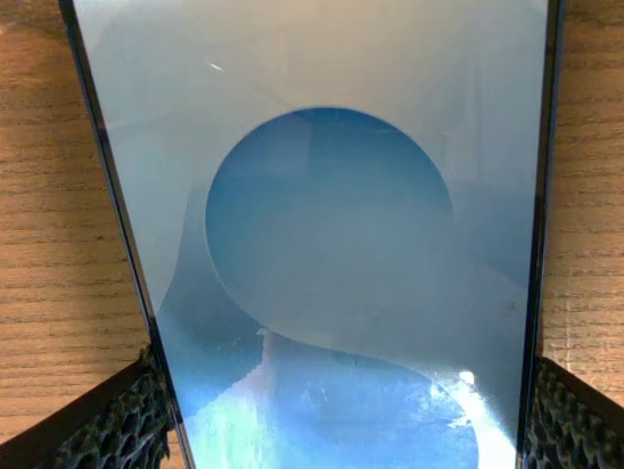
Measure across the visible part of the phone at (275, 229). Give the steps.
Actual span ≈ 8.3 cm
Edge pixels: (122, 229), (543, 229)
Apparent span = 543 - 122 = 421 px
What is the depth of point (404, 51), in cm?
7.3
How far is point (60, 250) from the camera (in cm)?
8.8
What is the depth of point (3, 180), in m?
0.084
